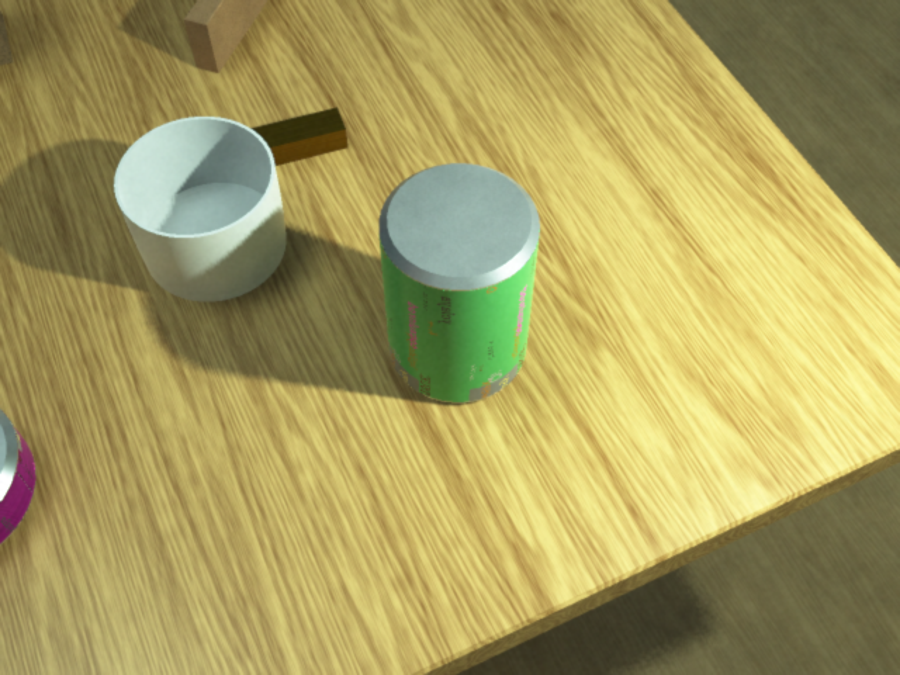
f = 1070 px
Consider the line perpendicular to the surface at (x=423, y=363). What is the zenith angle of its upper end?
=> 90 deg
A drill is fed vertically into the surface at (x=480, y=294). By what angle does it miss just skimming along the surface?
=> 1 deg
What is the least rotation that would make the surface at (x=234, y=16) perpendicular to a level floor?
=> 0 deg
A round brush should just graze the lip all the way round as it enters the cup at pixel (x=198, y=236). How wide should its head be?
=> 8.1 cm
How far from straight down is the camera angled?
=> 33 deg
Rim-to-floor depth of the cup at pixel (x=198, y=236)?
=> 5.2 cm
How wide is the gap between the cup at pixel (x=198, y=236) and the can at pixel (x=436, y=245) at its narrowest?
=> 7.7 cm
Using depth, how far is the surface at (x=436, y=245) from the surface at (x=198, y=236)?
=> 13.9 cm
